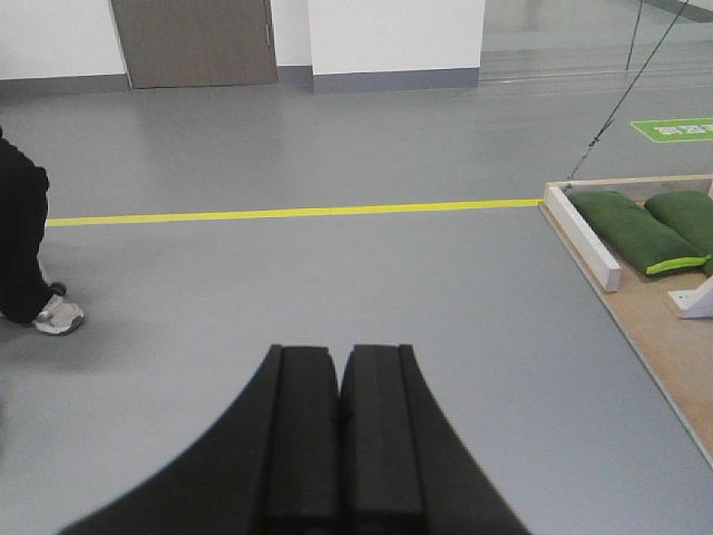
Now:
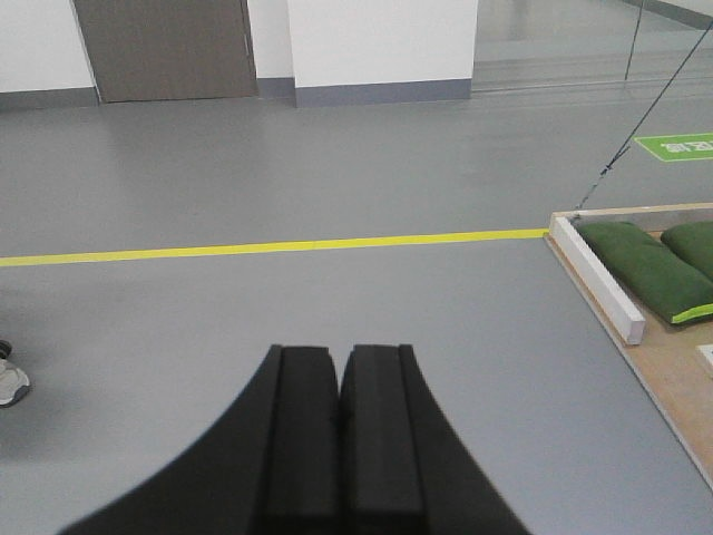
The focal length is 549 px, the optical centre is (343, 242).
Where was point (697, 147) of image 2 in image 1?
[689, 130]
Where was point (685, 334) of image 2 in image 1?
[658, 284]
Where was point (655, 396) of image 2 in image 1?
[626, 331]
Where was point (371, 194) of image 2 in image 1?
[382, 169]
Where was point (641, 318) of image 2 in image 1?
[618, 268]
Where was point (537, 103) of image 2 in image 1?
[541, 90]
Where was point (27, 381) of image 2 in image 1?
[81, 313]
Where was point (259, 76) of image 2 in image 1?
[278, 64]
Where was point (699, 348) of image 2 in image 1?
[669, 294]
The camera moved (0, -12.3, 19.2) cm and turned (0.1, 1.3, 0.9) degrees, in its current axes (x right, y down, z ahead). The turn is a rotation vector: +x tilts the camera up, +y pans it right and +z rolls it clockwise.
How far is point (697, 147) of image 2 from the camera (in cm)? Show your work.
Match in image 1: (689, 130)
Lens distortion: small
Corrected for the turn = (689, 130) rotated by (-0.1, -1.3, -0.9) degrees = (670, 127)
Disparity in x = 670 - 697 = -27 px
Pixels from centre = 670 - 343 = 327 px
Depth = (focal length · move right - pixels from centre · move ahead) / disparity = (549 · 0 - 327 · 19.2) / (-27) = (0 - 6278.4) / (-27) = -6278.4 / (-27) = 232.5 cm
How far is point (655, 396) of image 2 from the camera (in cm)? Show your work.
Match in image 1: (626, 331)
Lens distortion: small
Corrected for the turn = (626, 331) rotated by (-0.1, -1.3, -0.9) degrees = (612, 327)
Disparity in y = 327 - 396 = -69 px
Pixels from centre = 327 - 242 = 85 px
Depth = (focal length · move down - pixels from centre · move ahead) / disparity = (549 · (-12.3) - 85 · 19.2) / (-69) = (-6752.7 - 1632) / (-69) = -8384.7 / (-69) = 121.5 cm
